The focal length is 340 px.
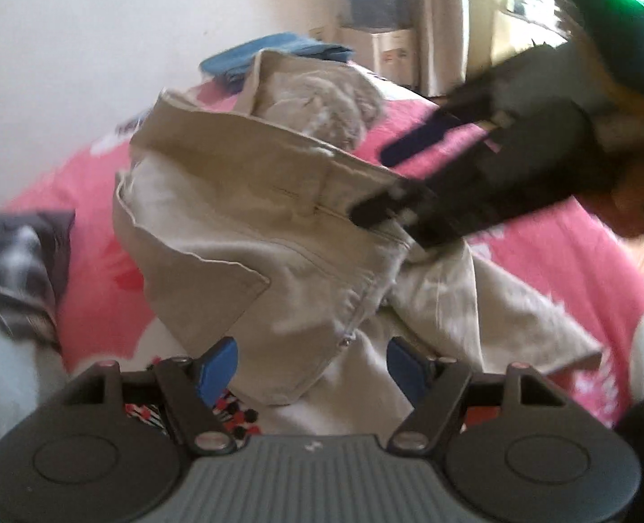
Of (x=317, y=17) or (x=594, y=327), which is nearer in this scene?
(x=594, y=327)

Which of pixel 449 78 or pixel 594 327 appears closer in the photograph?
pixel 594 327

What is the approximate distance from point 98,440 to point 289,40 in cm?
74.5

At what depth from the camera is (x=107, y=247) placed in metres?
0.358

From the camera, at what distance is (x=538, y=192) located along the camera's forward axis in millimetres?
96

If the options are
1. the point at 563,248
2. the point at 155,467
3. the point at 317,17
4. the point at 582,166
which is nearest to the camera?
the point at 155,467

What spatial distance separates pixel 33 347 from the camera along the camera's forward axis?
8.33 inches

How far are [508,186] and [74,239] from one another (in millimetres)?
496

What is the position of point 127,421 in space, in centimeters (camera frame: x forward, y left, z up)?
(6.0, 4.4, -3.6)

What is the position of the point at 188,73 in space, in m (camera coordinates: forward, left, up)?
(1.161, 0.553, 0.790)

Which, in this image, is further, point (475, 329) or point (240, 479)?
point (475, 329)

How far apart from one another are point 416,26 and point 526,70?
1438 millimetres

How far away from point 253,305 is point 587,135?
0.652 feet

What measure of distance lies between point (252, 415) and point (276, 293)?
0.095m

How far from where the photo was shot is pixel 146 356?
0.263 metres

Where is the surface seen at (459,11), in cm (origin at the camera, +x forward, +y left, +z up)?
(102.4, -58.4, 105.1)

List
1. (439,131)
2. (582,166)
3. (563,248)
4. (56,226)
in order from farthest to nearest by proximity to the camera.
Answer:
(56,226) → (563,248) → (439,131) → (582,166)

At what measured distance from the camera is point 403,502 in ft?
0.146

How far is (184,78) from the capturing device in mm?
1166

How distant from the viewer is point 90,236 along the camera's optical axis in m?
0.377

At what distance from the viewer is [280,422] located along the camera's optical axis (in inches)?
8.52

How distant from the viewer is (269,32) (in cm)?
118.0

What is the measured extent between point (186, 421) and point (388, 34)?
150.8 centimetres
